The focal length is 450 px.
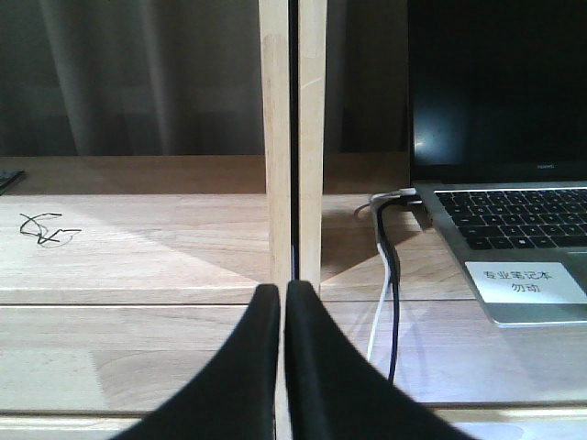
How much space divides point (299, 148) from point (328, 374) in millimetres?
258

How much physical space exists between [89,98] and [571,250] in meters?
0.660

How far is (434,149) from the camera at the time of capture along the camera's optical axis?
52.3 cm

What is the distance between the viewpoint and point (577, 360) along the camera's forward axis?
41.9 centimetres

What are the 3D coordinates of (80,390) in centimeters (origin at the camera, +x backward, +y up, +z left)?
(-44.2, -18.3, 19.6)

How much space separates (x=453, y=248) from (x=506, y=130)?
19.6 centimetres

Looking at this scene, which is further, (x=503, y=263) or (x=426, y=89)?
(x=426, y=89)

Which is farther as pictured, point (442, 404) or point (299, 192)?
point (442, 404)

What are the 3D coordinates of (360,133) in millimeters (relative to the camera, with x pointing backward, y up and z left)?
(-712, 107, -123)

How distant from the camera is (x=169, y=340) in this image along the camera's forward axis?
1.338ft

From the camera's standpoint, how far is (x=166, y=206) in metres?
0.509

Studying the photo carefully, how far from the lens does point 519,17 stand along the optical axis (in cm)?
50.2

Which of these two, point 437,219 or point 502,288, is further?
point 437,219

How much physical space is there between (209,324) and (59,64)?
0.493 meters

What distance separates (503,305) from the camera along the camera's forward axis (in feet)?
1.119

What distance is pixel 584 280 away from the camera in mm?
364

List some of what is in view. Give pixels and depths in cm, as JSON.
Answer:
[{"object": "laptop", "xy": [514, 183], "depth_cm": 51.2}, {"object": "upright divider", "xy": [292, 137], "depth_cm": 32.8}]

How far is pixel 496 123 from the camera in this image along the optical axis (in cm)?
51.8
